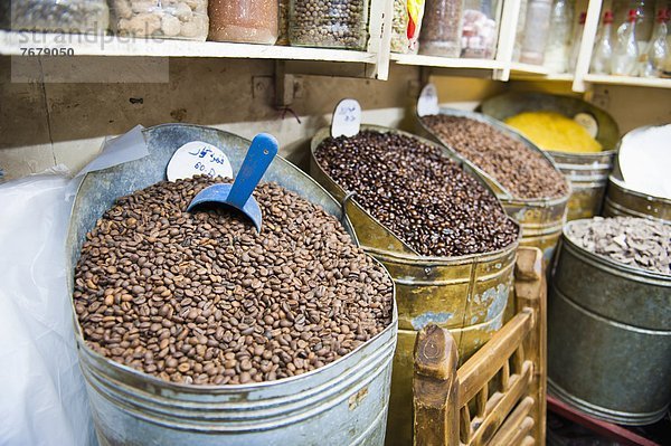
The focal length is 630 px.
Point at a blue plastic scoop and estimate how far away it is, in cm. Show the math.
Pixel: (243, 181)
Edge pixels: (189, 210), (275, 140)
Size in the image = √((275 - 189)² + (210 - 140)²) = 111 px
Physical size ≈ 15.1 cm
Depth = focal length × physical size / size in the image = 630 × 15.1 / 111 = 85.7 cm
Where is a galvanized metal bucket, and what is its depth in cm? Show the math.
Pixel: (608, 337)
Edge pixels: (570, 223), (633, 424)
Size in the image = √((633 - 570)² + (424 - 223)²) = 211 px
Physical size ≈ 43.7 cm
Depth = focal length × physical size / size in the image = 630 × 43.7 / 211 = 130.5 cm
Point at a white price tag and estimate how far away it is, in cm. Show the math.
Pixel: (198, 162)
Edge pixels: (168, 163), (229, 161)
Size in the image = √((229 - 168)² + (163 - 161)²) = 61 px
Physical size ≈ 9.4 cm
Depth = focal length × physical size / size in the image = 630 × 9.4 / 61 = 97.1 cm
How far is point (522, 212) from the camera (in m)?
1.328
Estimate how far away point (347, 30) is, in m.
0.990
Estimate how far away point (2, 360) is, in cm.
73.8
